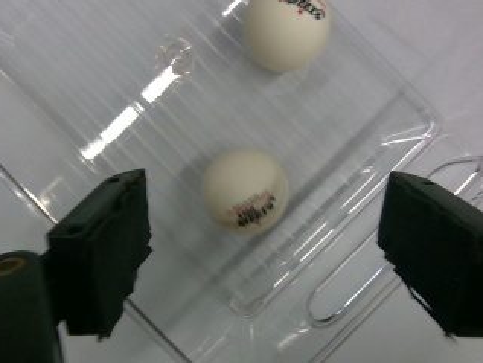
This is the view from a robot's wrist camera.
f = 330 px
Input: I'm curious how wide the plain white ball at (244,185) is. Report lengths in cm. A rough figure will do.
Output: 4 cm
